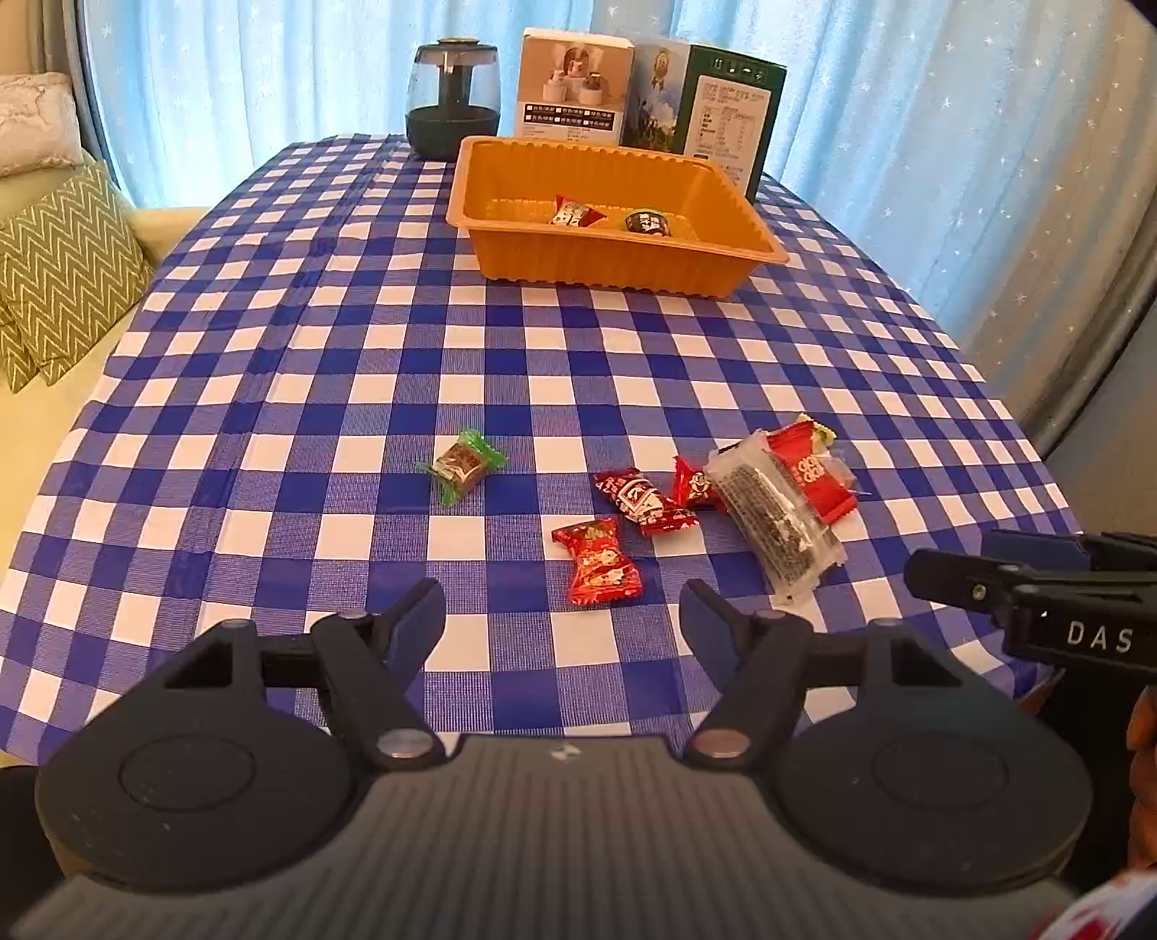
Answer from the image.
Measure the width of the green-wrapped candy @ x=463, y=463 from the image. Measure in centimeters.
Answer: I'd say 2.5 centimeters.
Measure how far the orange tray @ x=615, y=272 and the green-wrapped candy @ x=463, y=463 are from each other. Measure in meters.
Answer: Around 0.227 meters, point to point.
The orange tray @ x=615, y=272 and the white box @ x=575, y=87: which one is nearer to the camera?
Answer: The orange tray is closer to the camera.
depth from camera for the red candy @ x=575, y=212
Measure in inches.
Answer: 17.6 inches or so.
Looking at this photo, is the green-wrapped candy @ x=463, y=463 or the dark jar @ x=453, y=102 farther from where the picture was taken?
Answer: It would be the dark jar.
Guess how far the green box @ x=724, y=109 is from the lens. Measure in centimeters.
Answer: Approximately 50.2 centimeters.
